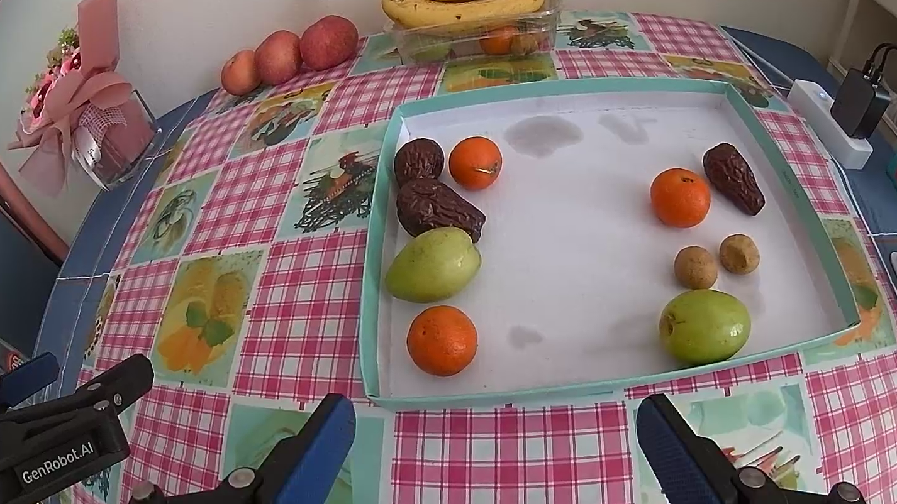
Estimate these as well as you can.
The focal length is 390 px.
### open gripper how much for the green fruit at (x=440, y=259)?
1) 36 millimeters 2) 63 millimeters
1) 36 millimeters

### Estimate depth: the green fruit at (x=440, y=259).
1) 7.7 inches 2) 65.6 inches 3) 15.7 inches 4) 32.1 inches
1) 7.7 inches

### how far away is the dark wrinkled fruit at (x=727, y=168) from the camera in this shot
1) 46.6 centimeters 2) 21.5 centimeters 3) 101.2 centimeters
2) 21.5 centimeters

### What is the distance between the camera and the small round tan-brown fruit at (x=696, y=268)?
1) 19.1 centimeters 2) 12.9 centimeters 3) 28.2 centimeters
1) 19.1 centimeters

